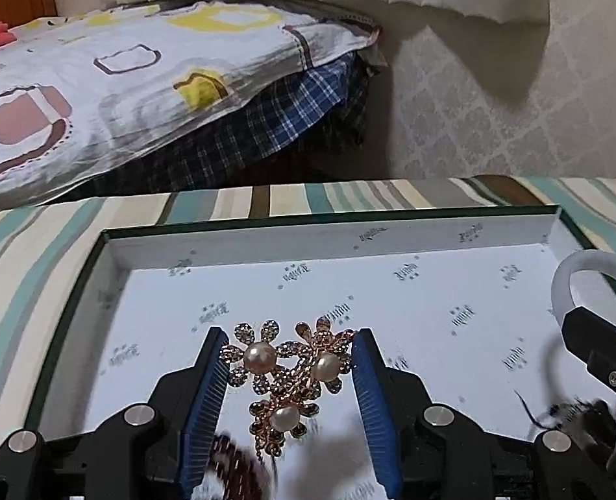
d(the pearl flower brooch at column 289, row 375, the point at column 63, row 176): 0.457 meters
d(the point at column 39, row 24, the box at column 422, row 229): 2.296 meters
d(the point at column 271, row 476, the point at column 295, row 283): 0.123 meters
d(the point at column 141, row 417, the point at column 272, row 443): 0.060 meters
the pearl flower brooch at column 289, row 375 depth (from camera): 0.118 meters
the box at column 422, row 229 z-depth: 0.259 meters
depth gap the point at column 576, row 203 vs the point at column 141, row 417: 0.277 meters
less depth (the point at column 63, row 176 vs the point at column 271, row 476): The point at column 271, row 476
